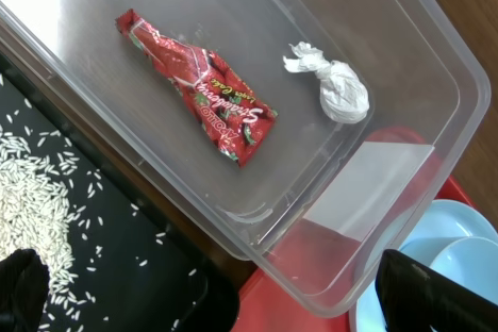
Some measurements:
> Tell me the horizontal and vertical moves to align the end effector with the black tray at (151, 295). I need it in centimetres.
Left: 4.3 cm, down: 13.4 cm.
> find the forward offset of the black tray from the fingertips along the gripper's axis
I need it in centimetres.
10.5 cm.
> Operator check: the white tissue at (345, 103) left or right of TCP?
Right.
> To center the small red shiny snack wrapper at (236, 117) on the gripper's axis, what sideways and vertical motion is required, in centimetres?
Right: 1.9 cm, down: 2.3 cm.
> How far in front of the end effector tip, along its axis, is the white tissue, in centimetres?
18.6 cm.
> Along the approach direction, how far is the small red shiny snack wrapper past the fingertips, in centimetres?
17.2 cm.
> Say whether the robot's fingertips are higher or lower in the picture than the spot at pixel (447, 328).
Higher.
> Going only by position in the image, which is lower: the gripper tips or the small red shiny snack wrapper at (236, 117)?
The gripper tips.
